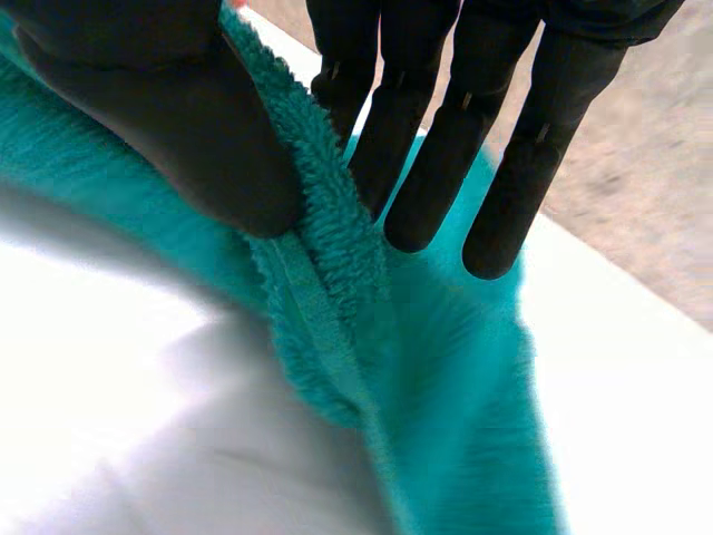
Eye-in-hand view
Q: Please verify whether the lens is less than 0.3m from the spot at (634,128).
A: nope
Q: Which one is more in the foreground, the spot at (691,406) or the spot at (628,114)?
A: the spot at (691,406)
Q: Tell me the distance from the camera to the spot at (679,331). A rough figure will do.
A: 0.42m
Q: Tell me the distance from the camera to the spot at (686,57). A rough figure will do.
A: 0.44m
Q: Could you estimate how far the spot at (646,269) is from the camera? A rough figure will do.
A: 0.50m
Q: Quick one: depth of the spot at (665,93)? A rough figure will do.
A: 0.46m
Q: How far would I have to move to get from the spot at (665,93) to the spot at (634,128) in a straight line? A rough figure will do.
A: 0.04m
